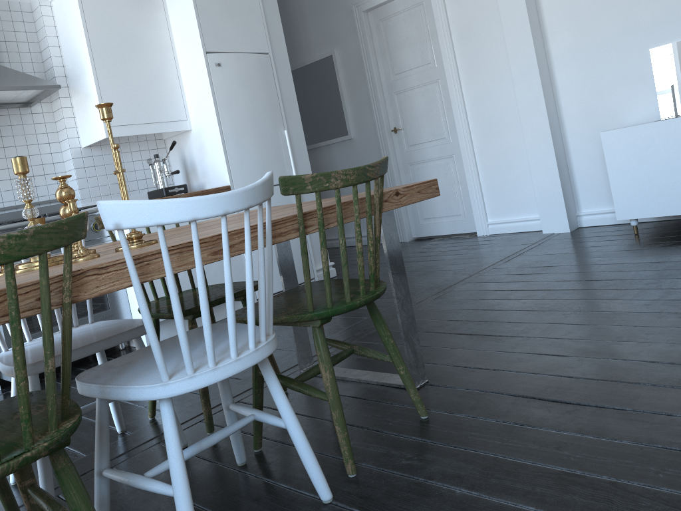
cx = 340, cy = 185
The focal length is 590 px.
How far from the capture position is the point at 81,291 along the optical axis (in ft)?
3.77

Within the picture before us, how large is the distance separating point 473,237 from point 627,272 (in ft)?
7.37

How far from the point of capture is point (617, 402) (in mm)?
1687

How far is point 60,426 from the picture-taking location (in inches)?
42.9

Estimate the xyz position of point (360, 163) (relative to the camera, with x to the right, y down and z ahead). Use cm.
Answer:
(21, -24, 621)

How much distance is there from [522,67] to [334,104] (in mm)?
2236

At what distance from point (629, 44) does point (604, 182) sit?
104 cm

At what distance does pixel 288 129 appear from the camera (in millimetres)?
4594

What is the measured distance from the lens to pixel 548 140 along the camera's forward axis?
181 inches

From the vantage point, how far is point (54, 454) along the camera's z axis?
1.11 meters

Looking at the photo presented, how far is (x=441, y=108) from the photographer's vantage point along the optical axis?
5.50 m

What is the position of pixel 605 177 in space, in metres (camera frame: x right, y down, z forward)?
(2.05, -0.06, 4.54)

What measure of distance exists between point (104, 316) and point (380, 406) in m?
2.15

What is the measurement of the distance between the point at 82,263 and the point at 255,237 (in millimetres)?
415

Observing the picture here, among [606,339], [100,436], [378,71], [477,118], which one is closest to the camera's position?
[100,436]

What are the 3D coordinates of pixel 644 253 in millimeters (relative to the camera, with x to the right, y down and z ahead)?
(1766, 395, 3398)

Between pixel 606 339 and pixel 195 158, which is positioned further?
pixel 195 158

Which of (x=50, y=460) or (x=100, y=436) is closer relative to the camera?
(x=50, y=460)

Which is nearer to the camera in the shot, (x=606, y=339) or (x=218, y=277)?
(x=606, y=339)

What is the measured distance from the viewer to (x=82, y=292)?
1.15 metres

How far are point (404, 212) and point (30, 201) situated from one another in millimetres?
4575

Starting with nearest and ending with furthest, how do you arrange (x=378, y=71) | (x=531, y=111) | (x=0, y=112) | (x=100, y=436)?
(x=100, y=436) < (x=0, y=112) < (x=531, y=111) < (x=378, y=71)

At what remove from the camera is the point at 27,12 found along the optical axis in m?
4.04
